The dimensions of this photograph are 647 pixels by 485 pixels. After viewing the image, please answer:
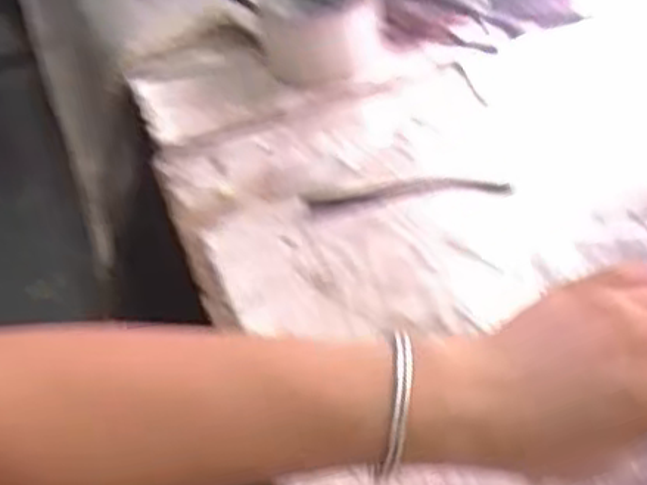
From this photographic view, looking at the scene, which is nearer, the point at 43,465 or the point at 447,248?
the point at 43,465

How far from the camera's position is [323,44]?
2.773 feet

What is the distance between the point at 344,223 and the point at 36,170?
1.838 meters

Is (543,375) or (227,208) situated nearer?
(543,375)

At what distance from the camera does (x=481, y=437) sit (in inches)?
15.70

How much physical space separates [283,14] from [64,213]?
1675 mm

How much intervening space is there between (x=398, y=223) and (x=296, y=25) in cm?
28.7

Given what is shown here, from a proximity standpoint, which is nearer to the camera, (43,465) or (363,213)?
(43,465)

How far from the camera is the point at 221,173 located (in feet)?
2.543

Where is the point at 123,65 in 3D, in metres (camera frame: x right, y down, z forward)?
(-0.185, -0.164, 0.925)

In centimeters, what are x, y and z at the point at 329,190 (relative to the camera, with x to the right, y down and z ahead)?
(0.5, -3.8, 71.6)

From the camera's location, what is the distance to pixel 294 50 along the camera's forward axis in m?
0.880

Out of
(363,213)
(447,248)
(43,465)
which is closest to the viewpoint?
(43,465)

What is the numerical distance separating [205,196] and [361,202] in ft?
0.418

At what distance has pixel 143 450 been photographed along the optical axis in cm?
38.8

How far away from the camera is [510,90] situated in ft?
2.801

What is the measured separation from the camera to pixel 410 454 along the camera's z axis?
0.406m

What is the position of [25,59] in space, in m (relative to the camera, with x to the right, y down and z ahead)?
(-0.725, -0.445, 2.452)

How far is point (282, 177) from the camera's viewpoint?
73.9 cm

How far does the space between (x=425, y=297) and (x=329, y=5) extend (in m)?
0.339

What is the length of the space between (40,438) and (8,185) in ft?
7.182

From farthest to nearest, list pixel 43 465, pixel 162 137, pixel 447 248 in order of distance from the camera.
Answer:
pixel 162 137, pixel 447 248, pixel 43 465

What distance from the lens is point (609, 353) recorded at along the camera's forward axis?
394 mm
